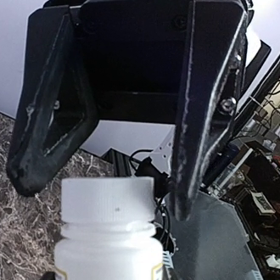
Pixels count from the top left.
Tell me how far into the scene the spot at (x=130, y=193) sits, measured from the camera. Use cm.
7.7 cm
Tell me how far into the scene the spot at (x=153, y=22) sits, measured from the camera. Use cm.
11.9 cm
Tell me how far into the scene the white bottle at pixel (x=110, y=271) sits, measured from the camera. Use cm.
7.0 cm
